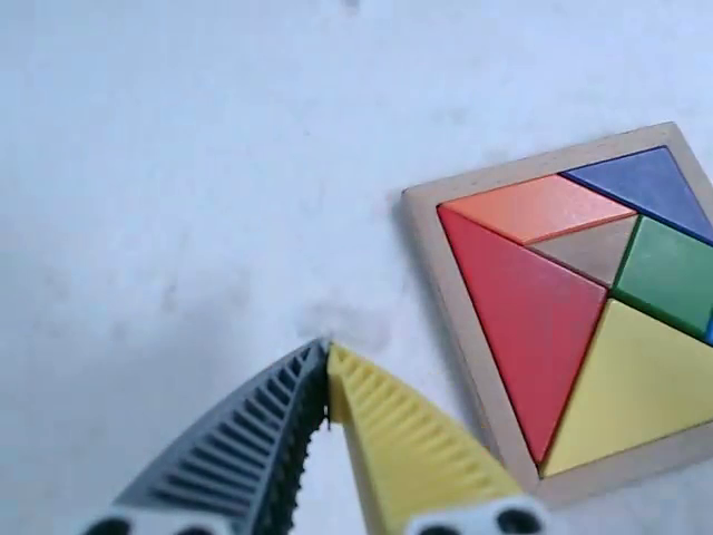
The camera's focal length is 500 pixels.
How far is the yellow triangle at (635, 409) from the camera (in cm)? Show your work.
Physical span ≈ 3.8 cm
Endpoints: (575, 386), (685, 429)
Span in pixels = √((685 - 575)² + (429 - 386)²) = 118 px
Depth = focal length × physical span / span in pixels = 500 × 3.8 / 118 = 16.1 cm
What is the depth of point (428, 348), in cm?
17.8
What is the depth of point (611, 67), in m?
0.221
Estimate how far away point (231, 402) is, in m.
0.102
